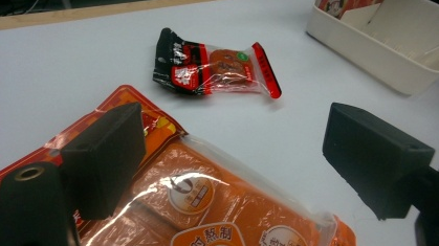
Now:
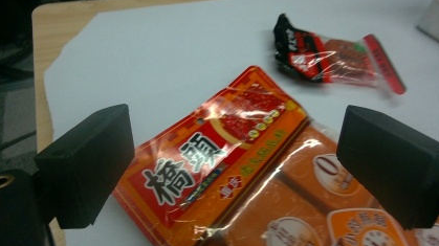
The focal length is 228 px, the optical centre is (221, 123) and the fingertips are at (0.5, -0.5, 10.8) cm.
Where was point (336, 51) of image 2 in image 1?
[220, 62]
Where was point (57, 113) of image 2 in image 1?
out of view
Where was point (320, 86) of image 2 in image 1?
[203, 97]
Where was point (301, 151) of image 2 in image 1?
[157, 171]
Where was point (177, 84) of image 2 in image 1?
[37, 112]
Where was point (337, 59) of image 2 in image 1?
[219, 69]
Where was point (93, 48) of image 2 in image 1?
out of view
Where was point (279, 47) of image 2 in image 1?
[159, 63]
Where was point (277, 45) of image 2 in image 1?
[157, 61]
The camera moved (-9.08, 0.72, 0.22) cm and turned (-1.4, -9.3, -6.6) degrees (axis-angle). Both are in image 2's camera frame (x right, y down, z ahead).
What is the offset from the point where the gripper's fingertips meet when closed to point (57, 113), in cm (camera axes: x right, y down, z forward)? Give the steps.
In image 1: out of view, so can't triangulate
Depth by eye ≈ 20.3 cm
Right of the camera ≈ -14.8 cm
Down from the camera ≈ -0.9 cm
From the fingertips = (right, down, depth) - fingertips = (-14.8, -0.9, 20.3) - (0.5, -0.5, 10.8) = (-15.3, -0.4, 9.5) cm
Between the fingers? no
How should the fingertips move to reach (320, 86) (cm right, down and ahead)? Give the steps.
In image 1: (203, 97)
Lens distortion: small
With the camera's turn undone = (203, 97) rotated by (1.4, 9.3, 6.6) degrees = (243, 92)
Parallax in x = 243 - 320 = -77 px
Pixels from centre = 243 - 221 = 22 px
Depth = (focal length · move right - pixels from centre · move ahead) / parallax = (228 · (-9.08) - 22 · 0.22) / (-77) = (-2070.24 - 4.84) / (-77) = -2075.08 / (-77) = 26.9 cm
Right of the camera = (x - centre x) · depth / focal length = (320 - 221) · 26.9 / 228 = 11.7 cm
Down from the camera = (y - centre y) · depth / focal length = (86 - 123) · 26.9 / 228 = -4.4 cm
From the fingertips = (right, down, depth) - fingertips = (11.7, -4.4, 26.9) - (0.5, -0.5, 10.8) = (11.2, -3.9, 16.1) cm
Between the fingers? no
